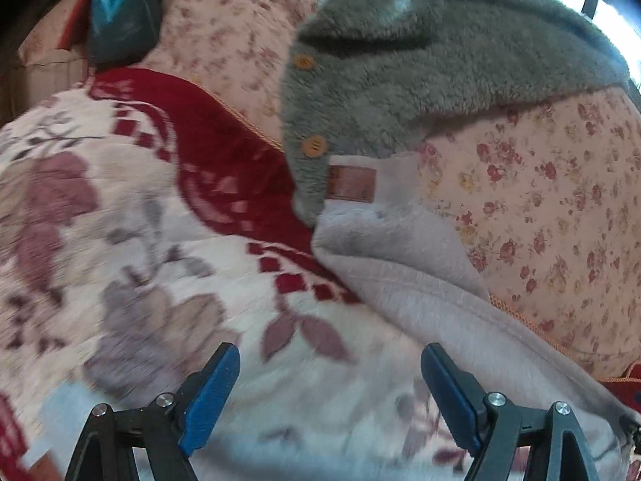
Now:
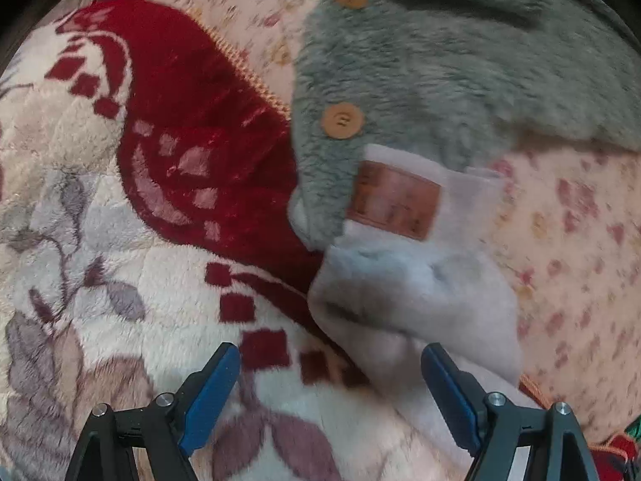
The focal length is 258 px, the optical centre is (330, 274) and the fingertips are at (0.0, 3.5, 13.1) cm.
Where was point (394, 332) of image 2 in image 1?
[365, 256]
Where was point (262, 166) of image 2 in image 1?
[271, 182]
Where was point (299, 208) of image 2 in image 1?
[298, 202]
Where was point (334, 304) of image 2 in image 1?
[326, 245]
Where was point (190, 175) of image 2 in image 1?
[227, 194]
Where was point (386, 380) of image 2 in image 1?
[369, 291]
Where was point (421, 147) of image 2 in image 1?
[361, 151]
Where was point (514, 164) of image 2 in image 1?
[435, 144]
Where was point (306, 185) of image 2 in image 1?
[300, 188]
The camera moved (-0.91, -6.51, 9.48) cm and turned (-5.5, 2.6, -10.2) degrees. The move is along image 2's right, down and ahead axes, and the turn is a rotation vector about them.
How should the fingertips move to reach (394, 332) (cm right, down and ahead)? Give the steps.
Same point in image 1: (365, 256)
Lens distortion: small
Without the rotation = (365, 256) rotated by (5.5, -2.6, 10.2) degrees = (358, 237)
Disparity in y = 237 - 332 = -95 px
Pixels from centre = 237 - 274 = -37 px
Depth = (focal length * move down - pixels from centre * move ahead) / disparity = (258 * (-6.51) - (-37) * 9.48) / (-95) = (-1679.58 - (-350.76)) / (-95) = -1328.82 / (-95) = 14.0 cm
Right of the camera = (x - centre x) * depth / focal length = (394 - 330) * 14.0 / 258 = 3.5 cm
Down from the camera = (y - centre y) * depth / focal length = (332 - 274) * 14.0 / 258 = 3.1 cm
From the fingertips = (right, down, depth) - fingertips = (3.5, 3.1, 14.0) - (0.0, 3.5, 13.1) = (3.5, -0.4, 0.9) cm
Would the fingertips close on that exact spot? maybe
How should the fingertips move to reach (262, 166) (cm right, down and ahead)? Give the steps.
Same point in image 1: (271, 182)
Lens distortion: small
Without the rotation = (271, 182) rotated by (5.5, -2.6, 10.2) degrees = (276, 141)
Disparity in y = 141 - 166 = -25 px
Pixels from centre = 141 - 274 = -133 px
Depth = (focal length * move down - pixels from centre * move ahead) / disparity = (258 * (-6.51) - (-133) * 9.48) / (-25) = (-1679.58 - (-1260.84)) / (-25) = -418.74 / (-25) = 16.7 cm
Right of the camera ~ -4.8 cm
Down from the camera ~ -7.7 cm
From the fingertips = (right, down, depth) - fingertips = (-4.8, -7.7, 16.7) - (0.0, 3.5, 13.1) = (-4.8, -11.2, 3.6) cm
Would the fingertips close on that exact spot? no
